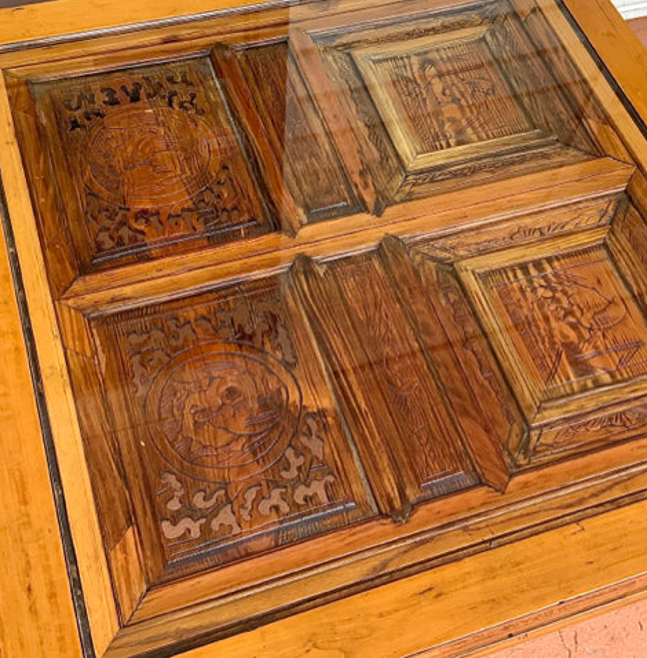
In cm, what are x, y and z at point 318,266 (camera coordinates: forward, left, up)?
(99, 1, 7)

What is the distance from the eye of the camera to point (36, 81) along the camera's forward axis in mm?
1098

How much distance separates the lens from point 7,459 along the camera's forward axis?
83 cm

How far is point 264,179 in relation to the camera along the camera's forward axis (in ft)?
3.42

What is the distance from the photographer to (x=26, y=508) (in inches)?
31.6

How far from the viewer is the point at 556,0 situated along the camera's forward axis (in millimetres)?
1219

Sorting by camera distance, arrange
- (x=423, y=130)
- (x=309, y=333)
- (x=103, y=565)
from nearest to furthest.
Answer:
(x=103, y=565) < (x=309, y=333) < (x=423, y=130)

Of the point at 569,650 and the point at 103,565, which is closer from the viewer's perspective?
the point at 103,565

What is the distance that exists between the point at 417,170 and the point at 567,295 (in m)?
0.24

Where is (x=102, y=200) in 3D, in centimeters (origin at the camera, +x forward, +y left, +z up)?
(102, 26, 15)

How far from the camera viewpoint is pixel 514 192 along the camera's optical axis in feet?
3.45

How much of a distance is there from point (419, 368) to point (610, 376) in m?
0.21

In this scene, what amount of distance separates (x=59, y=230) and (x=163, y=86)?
0.84 feet

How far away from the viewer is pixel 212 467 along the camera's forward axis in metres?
0.85

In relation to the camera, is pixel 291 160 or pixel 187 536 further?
pixel 291 160

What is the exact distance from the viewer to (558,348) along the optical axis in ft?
3.11

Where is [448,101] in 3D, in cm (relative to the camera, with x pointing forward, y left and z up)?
(113, -16, 30)

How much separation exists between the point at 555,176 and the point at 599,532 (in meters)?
0.45

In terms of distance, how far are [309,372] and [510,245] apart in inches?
11.8

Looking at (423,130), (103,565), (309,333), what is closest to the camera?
(103,565)

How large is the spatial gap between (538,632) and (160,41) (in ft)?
2.92

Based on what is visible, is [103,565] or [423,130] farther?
[423,130]

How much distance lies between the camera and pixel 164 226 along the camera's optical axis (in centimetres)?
101
